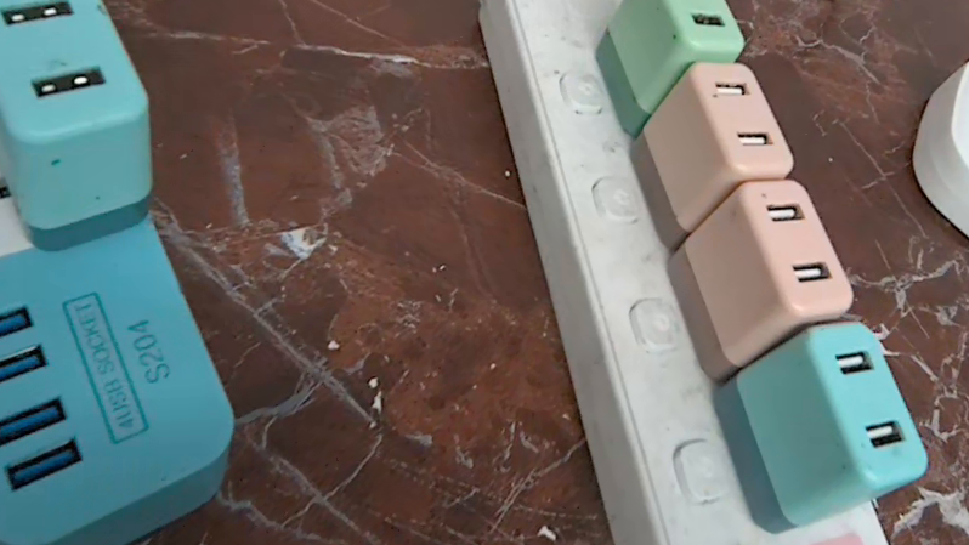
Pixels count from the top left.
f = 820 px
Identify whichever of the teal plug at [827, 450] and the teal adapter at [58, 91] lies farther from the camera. The teal plug.
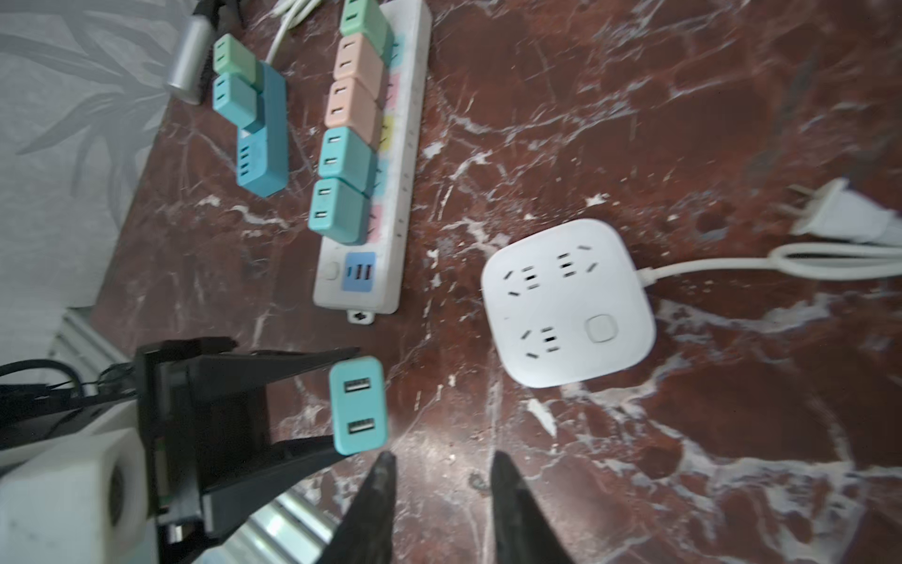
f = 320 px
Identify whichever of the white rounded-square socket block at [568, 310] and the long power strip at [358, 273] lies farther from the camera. The long power strip.
